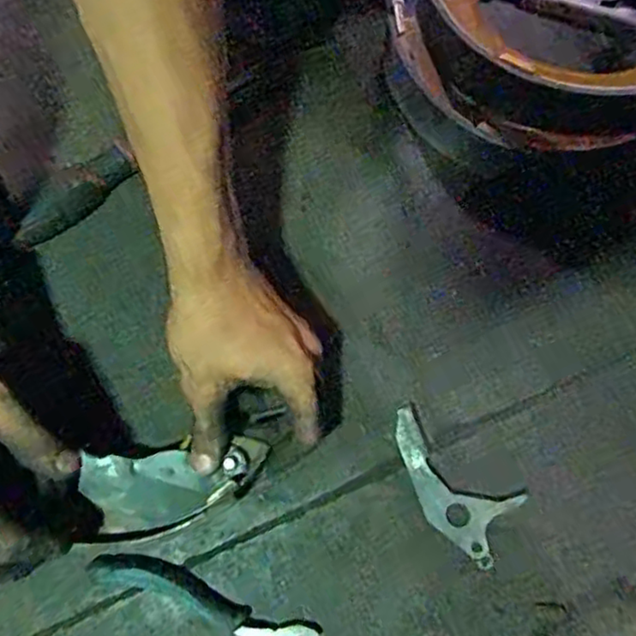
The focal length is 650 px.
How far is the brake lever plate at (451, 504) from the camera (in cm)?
44.4
